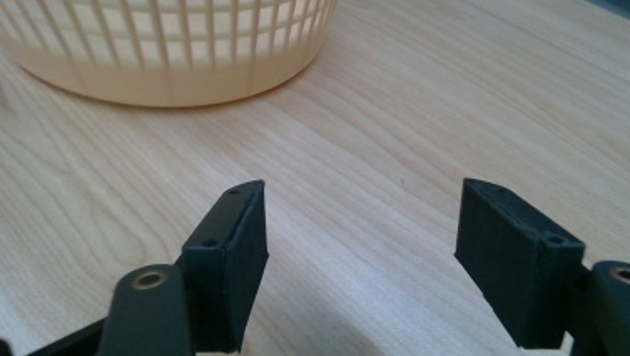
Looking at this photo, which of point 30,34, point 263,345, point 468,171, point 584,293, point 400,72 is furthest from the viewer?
point 400,72

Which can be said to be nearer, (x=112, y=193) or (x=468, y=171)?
(x=112, y=193)

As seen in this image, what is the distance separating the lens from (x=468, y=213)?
0.091 metres

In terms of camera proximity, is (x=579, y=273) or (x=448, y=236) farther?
(x=448, y=236)

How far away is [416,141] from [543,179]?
0.073m

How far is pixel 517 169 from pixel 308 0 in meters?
0.140

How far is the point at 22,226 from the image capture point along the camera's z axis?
0.445ft

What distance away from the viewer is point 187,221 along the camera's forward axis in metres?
0.146

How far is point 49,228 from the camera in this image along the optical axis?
5.38 inches

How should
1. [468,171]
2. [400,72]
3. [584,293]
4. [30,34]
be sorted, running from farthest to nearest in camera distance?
[400,72]
[468,171]
[30,34]
[584,293]

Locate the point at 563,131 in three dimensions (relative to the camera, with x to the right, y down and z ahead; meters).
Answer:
(0.158, -0.030, 0.223)

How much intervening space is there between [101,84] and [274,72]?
0.260 ft

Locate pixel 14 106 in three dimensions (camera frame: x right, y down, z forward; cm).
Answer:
(-13.6, -3.3, 17.0)

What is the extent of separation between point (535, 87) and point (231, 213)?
252mm

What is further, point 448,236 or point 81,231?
point 448,236

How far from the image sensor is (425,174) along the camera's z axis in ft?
0.595

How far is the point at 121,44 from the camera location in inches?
5.77

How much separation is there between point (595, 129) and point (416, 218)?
0.161m

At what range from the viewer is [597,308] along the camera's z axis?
59 mm

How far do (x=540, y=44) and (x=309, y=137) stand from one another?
23.7cm

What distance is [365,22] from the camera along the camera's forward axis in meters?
0.267

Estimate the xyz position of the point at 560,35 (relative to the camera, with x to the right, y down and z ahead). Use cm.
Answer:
(21.6, -12.5, 30.8)

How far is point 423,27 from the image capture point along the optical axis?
0.276 m
